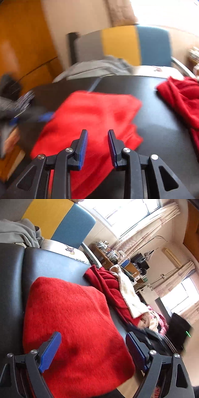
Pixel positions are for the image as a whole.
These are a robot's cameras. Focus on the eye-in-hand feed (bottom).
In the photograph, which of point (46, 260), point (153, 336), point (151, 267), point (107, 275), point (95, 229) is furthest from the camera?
point (151, 267)

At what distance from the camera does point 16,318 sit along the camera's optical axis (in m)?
0.140

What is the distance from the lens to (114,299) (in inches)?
18.18

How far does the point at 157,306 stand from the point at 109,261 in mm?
2125

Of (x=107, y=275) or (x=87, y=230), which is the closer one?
(x=107, y=275)

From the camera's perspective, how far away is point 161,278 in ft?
7.979

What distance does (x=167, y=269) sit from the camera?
7.418 feet

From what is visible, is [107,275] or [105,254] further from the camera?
[105,254]

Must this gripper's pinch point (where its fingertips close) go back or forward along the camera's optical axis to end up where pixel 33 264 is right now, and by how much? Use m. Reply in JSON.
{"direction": "forward", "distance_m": 0.132}

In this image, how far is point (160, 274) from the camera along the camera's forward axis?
2.415 meters

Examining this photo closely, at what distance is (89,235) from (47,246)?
2.848ft

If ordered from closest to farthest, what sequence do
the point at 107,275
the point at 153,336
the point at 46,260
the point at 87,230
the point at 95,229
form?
the point at 153,336 < the point at 46,260 < the point at 107,275 < the point at 87,230 < the point at 95,229

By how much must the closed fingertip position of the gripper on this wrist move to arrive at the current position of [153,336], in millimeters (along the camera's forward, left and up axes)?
(42, -131, -37)

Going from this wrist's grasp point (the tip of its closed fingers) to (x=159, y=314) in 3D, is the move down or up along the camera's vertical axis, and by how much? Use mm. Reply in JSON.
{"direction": "down", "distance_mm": 318}

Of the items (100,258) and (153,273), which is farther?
(153,273)

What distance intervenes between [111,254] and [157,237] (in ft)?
4.771

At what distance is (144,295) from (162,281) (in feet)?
2.517

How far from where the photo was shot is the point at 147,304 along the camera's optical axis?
252.9 centimetres

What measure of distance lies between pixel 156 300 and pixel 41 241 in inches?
116.63

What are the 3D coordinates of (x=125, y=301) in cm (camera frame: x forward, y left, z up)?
(51.9, -14.9, -1.7)

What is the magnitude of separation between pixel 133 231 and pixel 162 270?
1.721m

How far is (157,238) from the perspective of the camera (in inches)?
66.00

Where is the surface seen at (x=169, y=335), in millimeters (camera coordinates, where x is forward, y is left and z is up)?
(181, -184, -90)

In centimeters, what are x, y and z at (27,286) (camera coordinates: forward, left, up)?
(20.4, 19.7, 3.8)

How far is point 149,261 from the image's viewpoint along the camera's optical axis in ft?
8.116

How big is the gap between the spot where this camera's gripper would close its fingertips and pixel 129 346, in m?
0.056

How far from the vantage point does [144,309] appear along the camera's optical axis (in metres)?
0.537
